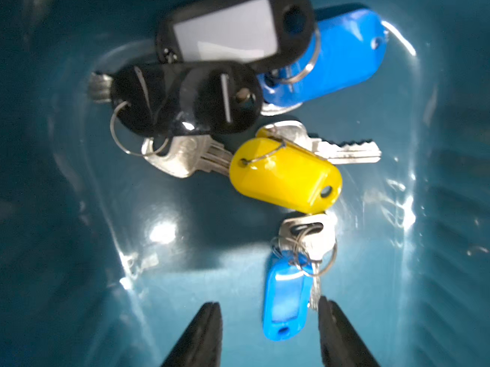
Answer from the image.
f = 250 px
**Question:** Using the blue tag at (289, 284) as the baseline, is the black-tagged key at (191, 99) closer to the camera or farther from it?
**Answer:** closer

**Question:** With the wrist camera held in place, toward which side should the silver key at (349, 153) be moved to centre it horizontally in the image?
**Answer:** left

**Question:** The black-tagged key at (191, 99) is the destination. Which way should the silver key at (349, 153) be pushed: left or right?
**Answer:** left

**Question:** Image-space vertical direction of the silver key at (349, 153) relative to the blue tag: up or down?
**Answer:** up

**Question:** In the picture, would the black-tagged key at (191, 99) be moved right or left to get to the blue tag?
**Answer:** right

